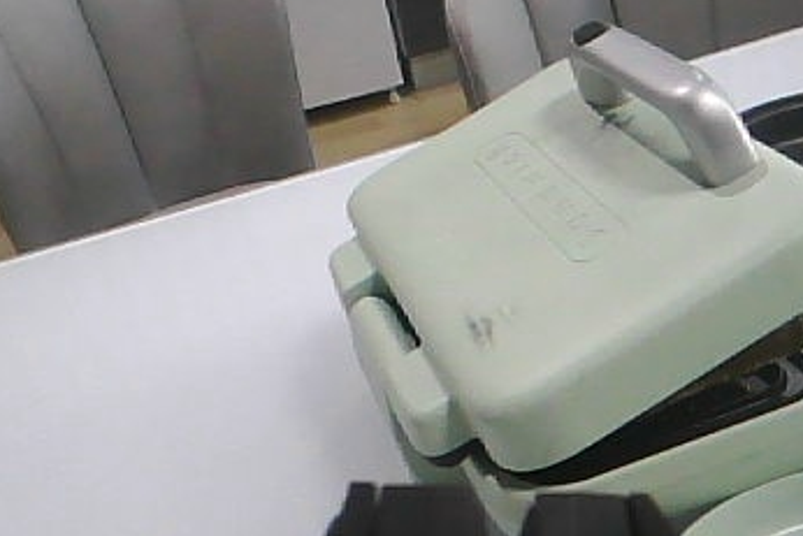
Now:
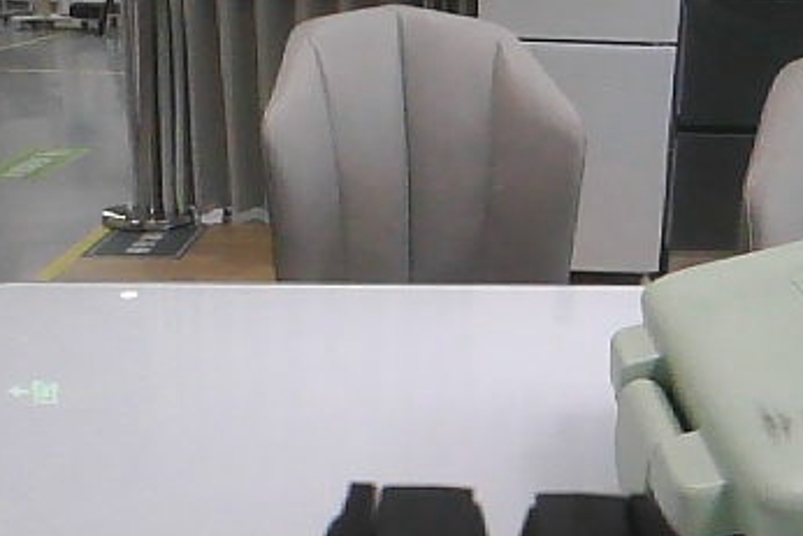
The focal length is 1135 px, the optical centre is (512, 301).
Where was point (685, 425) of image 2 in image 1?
[414, 338]
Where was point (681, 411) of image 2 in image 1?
[408, 323]
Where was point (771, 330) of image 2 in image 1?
[465, 223]
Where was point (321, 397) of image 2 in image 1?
[72, 382]
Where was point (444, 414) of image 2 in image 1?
[200, 361]
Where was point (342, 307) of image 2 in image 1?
[69, 271]
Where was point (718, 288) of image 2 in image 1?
[413, 185]
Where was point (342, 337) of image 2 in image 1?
[78, 306]
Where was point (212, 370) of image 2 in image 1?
out of view
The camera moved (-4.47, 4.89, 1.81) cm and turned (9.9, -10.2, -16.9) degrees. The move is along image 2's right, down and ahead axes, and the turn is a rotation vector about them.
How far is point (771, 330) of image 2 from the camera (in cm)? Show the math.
Same point in image 1: (465, 223)
Lens distortion: small
With the camera's turn undone = (465, 223) rotated by (-9.9, 10.2, 16.9) degrees = (662, 437)
Shift in x = 662 - 771 = -109 px
Pixels from centre = 662 - 512 = 150 px
Depth = (focal length * move right - pixels from centre * move ahead) / shift = (1135 * (-4.47) - 150 * 1.81) / (-109) = (-5073.45 - 271.5) / (-109) = -5344.95 / (-109) = 49.0 cm
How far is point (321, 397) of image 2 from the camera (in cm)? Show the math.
Same point in image 1: (72, 382)
Lens distortion: small
With the camera's turn undone = (72, 382) rotated by (-9.9, 10.2, 16.9) degrees = (251, 472)
Shift in y = 472 - 397 = 75 px
Pixels from centre = 472 - 301 = 171 px
Depth = (focal length * move down - pixels from centre * move ahead) / shift = (1135 * 4.89 - 171 * 1.81) / 75 = (5550.15 - 309.51) / 75 = 5240.64 / 75 = 69.9 cm
